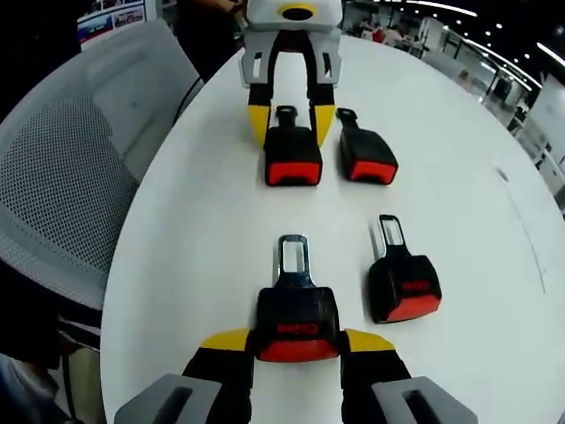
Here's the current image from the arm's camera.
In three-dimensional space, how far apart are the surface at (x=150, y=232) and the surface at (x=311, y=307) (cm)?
Approximately 15.6 cm
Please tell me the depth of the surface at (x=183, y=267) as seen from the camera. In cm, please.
Approximately 15.3 cm
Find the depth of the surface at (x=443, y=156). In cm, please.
Approximately 25.6 cm
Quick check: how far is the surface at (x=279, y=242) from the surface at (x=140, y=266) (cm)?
Approximately 12.5 cm
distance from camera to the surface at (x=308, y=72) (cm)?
Approximately 18.7 cm
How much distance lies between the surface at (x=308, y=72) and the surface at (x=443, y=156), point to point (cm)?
Approximately 24.2 cm
